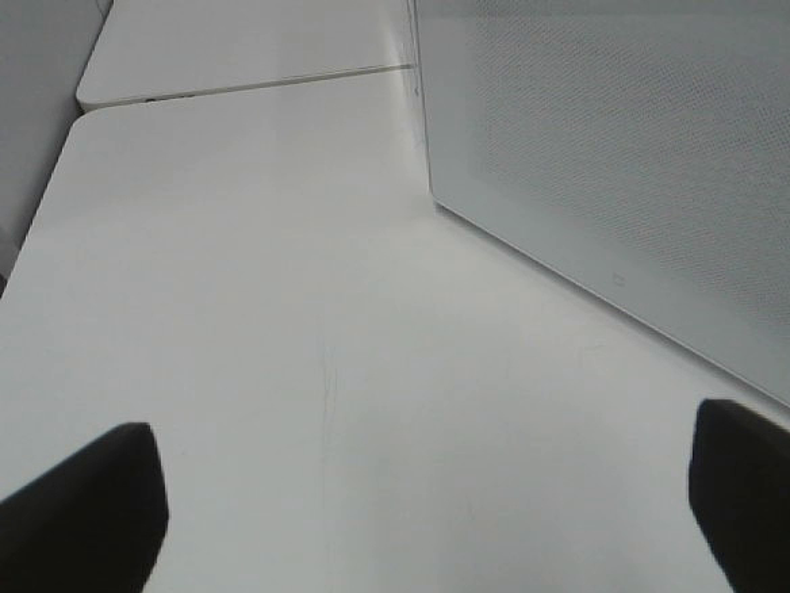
(1) In the image seen by the wrist camera, must the arm shift upward or downward to aim at the microwave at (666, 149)?
Solution: up
(2) What depth does the camera see the microwave at? Roughly is fine.
Solution: 35 cm
(3) Determine whether the microwave is positioned to the right of the gripper in the frame. (Y/N)
Solution: Y
